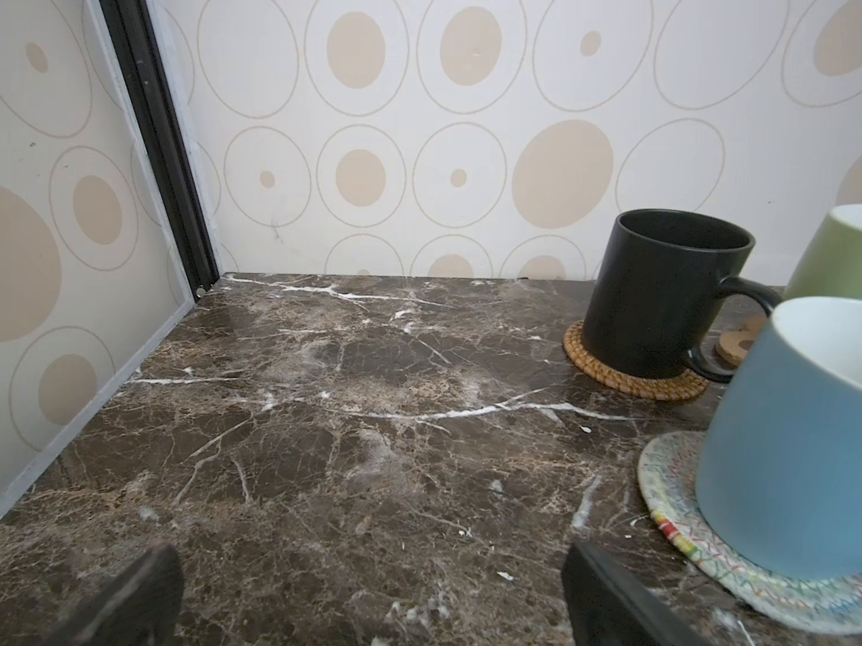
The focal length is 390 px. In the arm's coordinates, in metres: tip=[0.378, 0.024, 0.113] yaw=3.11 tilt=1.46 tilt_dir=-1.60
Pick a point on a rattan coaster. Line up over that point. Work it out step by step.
Rattan coaster: at (633, 387)
Spot straight below the gripper: below the picture
Error right in the picture ~ 0.195 m
Error up in the picture ~ 0.175 m
Picture right, in the arm's axes = (cos(yaw), sin(yaw)) = (cos(3.11), sin(3.11)) = (-1.000, 0.032)
Picture up, in the arm's axes = (-sin(yaw), cos(yaw)) = (-0.032, -1.000)
Move = error right * picture right + error up * picture up = 0.195 * (-1.000, 0.032) + 0.175 * (-0.032, -1.000) = (-0.201, -0.169) m
New position = tip + move = (0.378, 0.024) + (-0.201, -0.169) = (0.177, -0.145) m
Length of the move = sqrt((-0.201)**2 + (-0.169)**2) = 0.263 m
Lined up to begin with (within 0.02 m)? 0.263 >= 0.02, so no
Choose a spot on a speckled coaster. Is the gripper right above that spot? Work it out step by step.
Speckled coaster: at (676, 508)
Spot straight below the gripper: below the picture
Error right in the picture ~ 0.165 m
Error up in the picture ~ 0.079 m
Picture right, in the arm's axes = (cos(yaw), sin(yaw)) = (cos(3.11), sin(3.11)) = (-1.000, 0.032)
Picture up, in the arm's axes = (-sin(yaw), cos(yaw)) = (-0.032, -1.000)
Move = error right * picture right + error up * picture up = 0.165 * (-1.000, 0.032) + 0.079 * (-0.032, -1.000) = (-0.168, -0.074) m
New position = tip + move = (0.378, 0.024) + (-0.168, -0.074) = (0.210, -0.050) m
Length of the move = sqrt((-0.168)**2 + (-0.074)**2) = 0.184 m
Lined up (within 0.02 m)? 0.184 >= 0.02, so no
